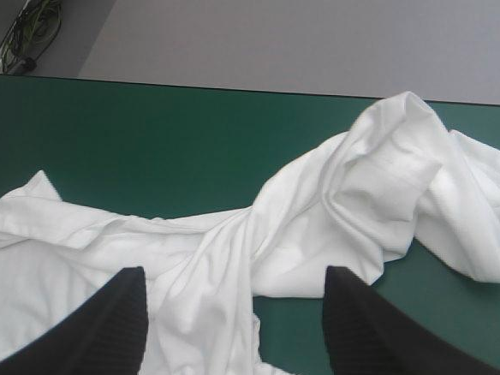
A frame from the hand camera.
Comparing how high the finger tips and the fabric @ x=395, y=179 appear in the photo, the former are lower.
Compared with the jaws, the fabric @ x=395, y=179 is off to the right.
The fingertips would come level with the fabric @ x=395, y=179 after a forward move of 19.4 centimeters.
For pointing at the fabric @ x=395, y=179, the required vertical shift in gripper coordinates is down.
